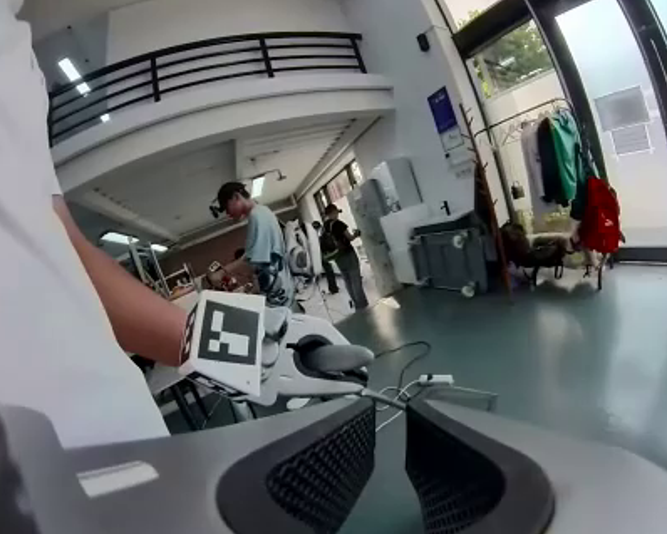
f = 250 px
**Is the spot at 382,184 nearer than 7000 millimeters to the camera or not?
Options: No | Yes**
Yes

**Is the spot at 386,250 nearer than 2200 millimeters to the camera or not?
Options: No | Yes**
No

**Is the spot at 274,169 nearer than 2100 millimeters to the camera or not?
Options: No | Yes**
No

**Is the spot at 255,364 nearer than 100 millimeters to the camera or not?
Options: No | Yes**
No

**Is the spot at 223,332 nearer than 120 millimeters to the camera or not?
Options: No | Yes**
No

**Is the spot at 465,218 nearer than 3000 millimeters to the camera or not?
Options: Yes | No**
Yes

